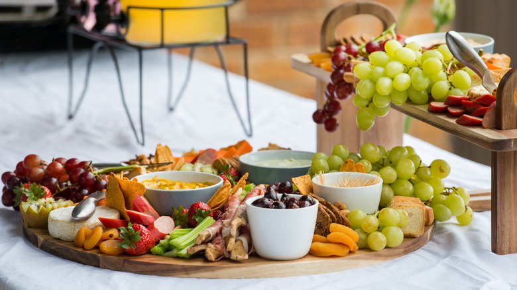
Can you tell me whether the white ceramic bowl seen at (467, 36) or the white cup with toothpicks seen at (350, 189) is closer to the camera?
Should be the white cup with toothpicks.
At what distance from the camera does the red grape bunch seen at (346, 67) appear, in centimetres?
Depth: 135.4 centimetres.
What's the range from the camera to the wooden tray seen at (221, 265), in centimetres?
The camera is 109.2 centimetres from the wooden tray seen at (221, 265).
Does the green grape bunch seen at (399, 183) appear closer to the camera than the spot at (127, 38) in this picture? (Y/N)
Y
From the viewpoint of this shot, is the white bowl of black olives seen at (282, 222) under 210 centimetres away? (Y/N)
Y
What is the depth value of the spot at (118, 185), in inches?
46.8 inches.
